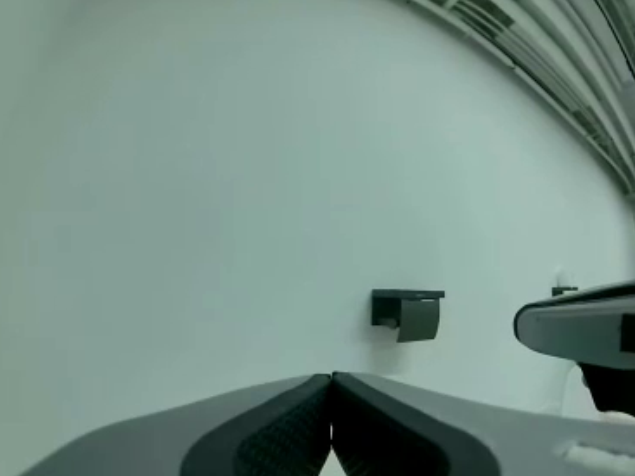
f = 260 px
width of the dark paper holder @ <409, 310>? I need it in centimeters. 18.3
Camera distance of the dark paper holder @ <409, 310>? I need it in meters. 0.652
